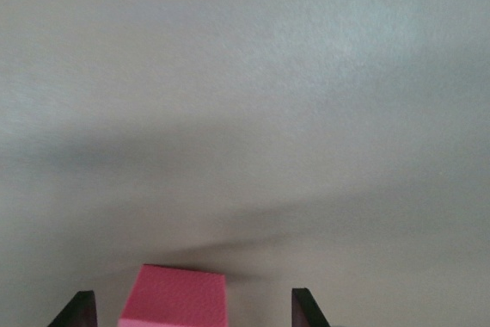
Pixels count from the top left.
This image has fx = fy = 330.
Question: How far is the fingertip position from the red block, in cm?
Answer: 3.5 cm

